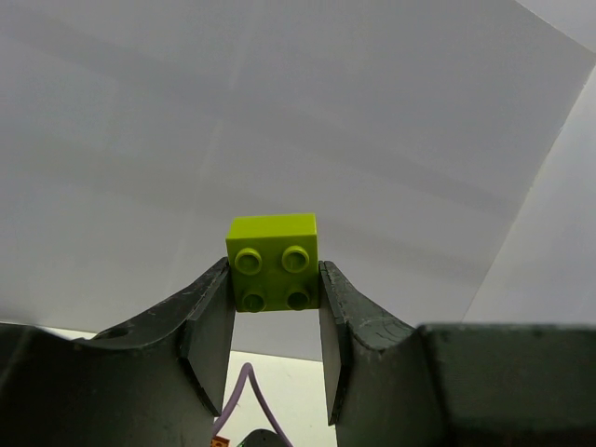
The camera sees the spot at pixel (400, 232) at a depth of 35.2 in.
The distance between the lens and the spot at pixel (476, 279) is 40.4 in.
For the spot at pixel (571, 26) versus the spot at pixel (100, 196), closer to the camera is the spot at pixel (100, 196).
The depth of the spot at pixel (223, 286) is 4.7 in.
The estimated depth of the spot at pixel (413, 145) from the camera is 32.5 in.
The distance from the camera to the spot at pixel (399, 161) is 32.6 in.
